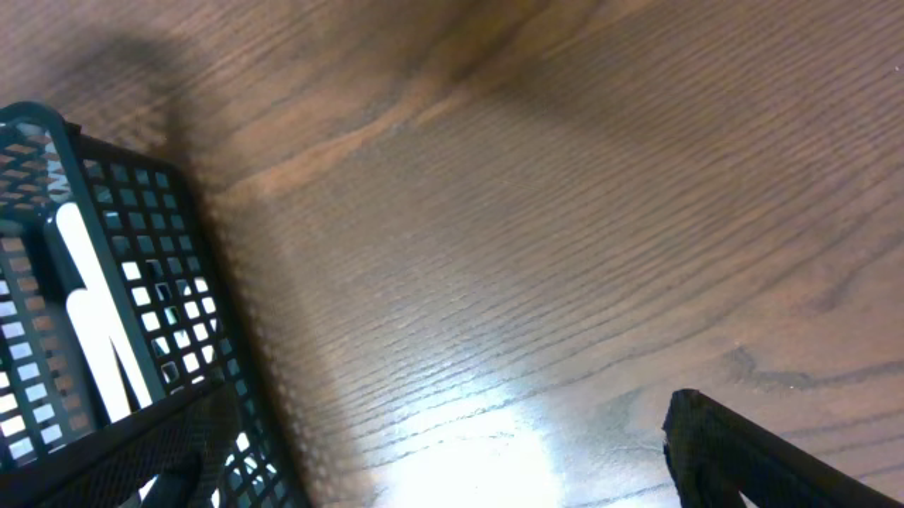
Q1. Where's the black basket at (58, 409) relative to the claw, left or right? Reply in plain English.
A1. Left, judging by the image.

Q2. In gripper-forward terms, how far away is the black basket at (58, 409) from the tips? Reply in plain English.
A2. Estimated 12.8 cm.

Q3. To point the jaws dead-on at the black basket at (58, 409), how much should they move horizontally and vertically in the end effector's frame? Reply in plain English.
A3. The gripper should go 22.6 cm to the left and 12.1 cm down.

